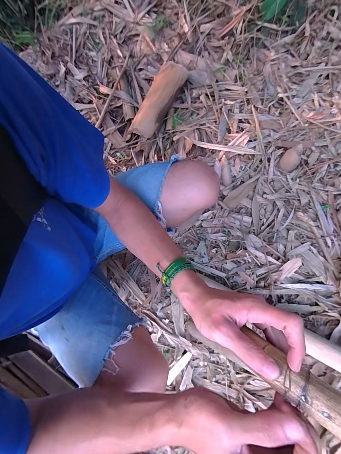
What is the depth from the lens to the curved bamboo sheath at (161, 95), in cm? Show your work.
Edges: (179, 64), (137, 134)
Real span across the view ≈ 35.9 cm
Apparent span = √((179 - 137)² + (134 - 64)²) = 82 px
Focal length ≈ 200 px
Depth = focal length · real span / apparent span = 200 · 35.9 / 82 = 87.6 cm
